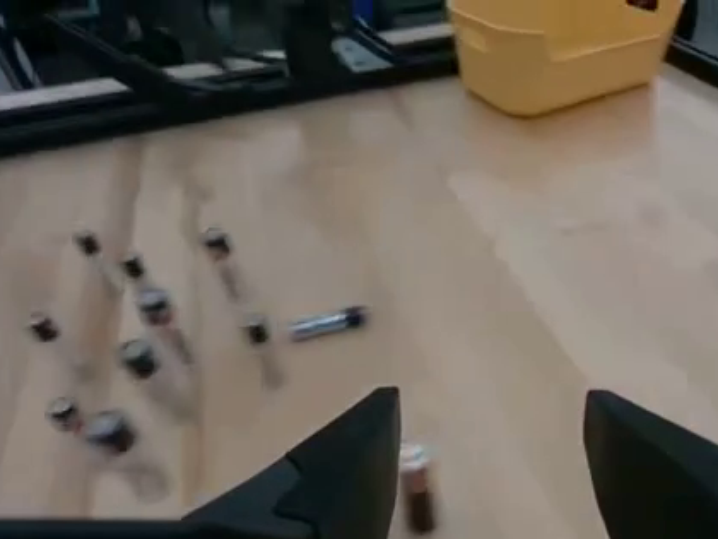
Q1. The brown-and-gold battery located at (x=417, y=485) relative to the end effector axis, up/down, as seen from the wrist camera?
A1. Should be 7.3 centimeters down.

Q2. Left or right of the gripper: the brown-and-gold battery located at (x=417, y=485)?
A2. Left!

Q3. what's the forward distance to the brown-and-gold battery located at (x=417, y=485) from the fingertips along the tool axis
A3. I'd say 6.9 centimeters.

